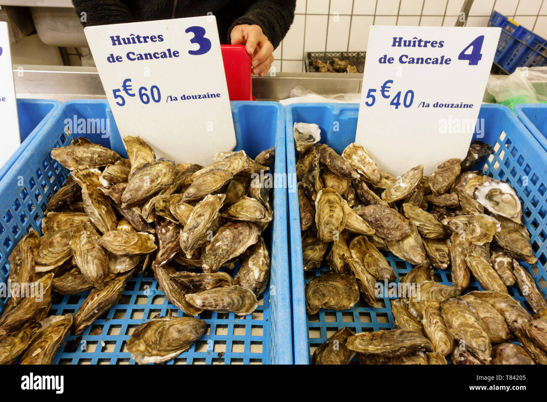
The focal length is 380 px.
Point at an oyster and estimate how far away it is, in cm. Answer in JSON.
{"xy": [388, 342], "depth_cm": 43.0}
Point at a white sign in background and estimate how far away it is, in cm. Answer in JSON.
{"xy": [167, 85], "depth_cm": 55.7}
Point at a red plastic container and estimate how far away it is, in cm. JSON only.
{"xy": [237, 72], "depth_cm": 67.3}
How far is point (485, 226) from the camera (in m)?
0.528
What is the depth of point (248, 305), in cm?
48.6
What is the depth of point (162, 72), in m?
0.547
